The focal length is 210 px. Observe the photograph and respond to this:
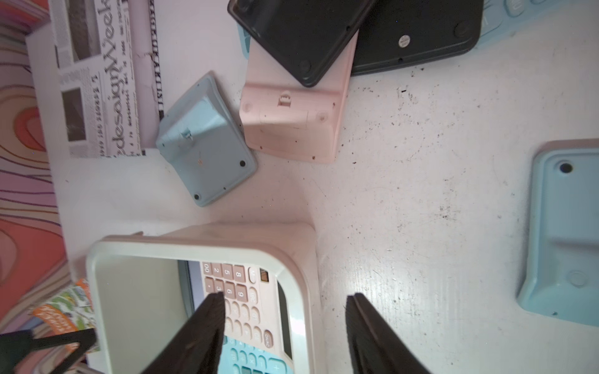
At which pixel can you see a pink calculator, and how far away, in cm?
[240, 291], 23.7 cm

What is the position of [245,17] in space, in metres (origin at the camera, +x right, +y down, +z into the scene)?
(-0.045, -0.162, 0.215)

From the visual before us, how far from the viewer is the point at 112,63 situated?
0.302m

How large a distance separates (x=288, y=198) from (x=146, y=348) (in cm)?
23.0

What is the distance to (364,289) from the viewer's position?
25.9 cm

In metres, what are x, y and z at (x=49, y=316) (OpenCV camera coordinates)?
(-0.456, 0.231, 0.398)

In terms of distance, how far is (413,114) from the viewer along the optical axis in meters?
0.223

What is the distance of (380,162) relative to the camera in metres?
0.238

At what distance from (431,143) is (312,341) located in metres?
0.209

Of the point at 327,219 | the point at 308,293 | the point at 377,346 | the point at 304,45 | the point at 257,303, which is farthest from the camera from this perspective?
the point at 327,219

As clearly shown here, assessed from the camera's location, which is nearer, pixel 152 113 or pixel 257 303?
pixel 257 303

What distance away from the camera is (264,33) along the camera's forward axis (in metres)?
0.217

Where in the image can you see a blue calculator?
(206, 143)

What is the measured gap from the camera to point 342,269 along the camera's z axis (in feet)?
0.871

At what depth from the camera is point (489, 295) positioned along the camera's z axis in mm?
217

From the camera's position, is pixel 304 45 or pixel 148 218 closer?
pixel 304 45

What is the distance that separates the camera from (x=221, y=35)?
0.288 metres

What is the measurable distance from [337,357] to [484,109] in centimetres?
31.9

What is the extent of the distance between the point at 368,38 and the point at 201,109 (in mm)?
207
